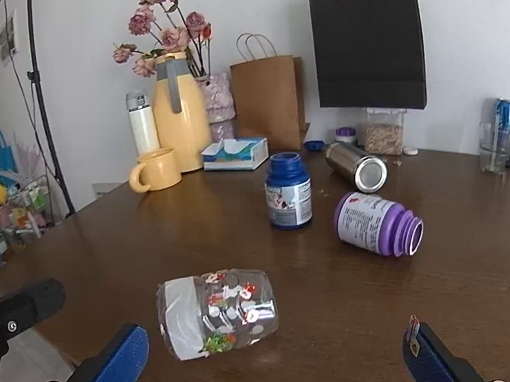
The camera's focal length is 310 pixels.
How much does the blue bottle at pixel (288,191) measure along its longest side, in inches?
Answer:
4.2 inches
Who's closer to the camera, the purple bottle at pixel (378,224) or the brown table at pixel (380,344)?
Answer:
the brown table
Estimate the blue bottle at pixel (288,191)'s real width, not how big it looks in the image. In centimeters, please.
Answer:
6.2 centimeters
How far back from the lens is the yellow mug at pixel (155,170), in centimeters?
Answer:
62.9 centimeters
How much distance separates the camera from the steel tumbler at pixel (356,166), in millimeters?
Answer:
495 millimeters
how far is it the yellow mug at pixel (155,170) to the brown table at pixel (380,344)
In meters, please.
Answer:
0.577 meters
